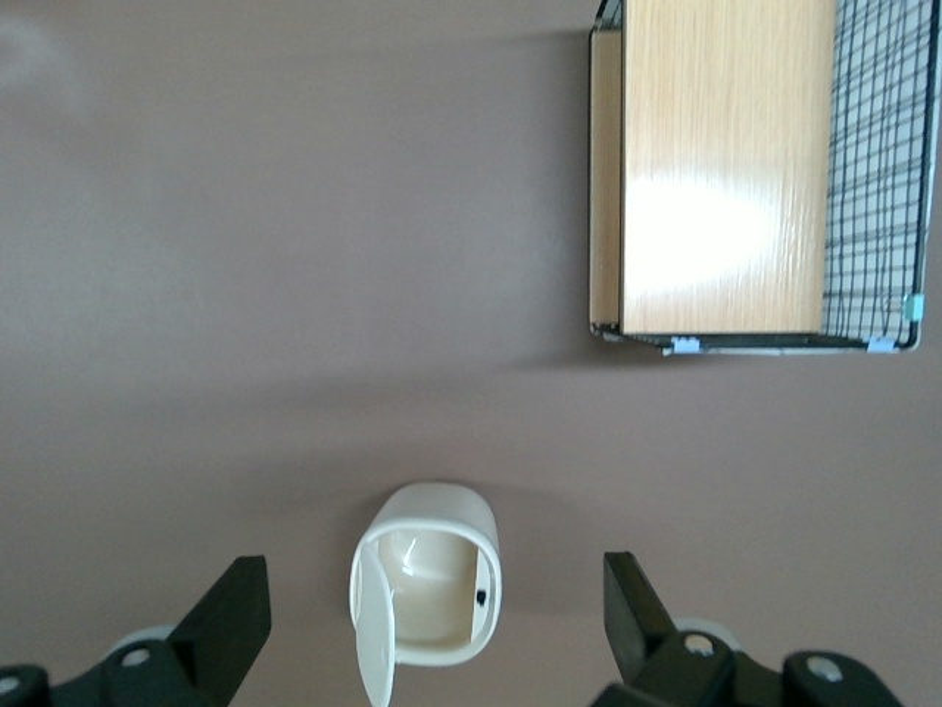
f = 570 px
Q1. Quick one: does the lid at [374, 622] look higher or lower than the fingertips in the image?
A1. lower

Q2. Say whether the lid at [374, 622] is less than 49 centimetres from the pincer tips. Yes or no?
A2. yes

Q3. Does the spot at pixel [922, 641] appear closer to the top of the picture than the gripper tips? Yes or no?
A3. no

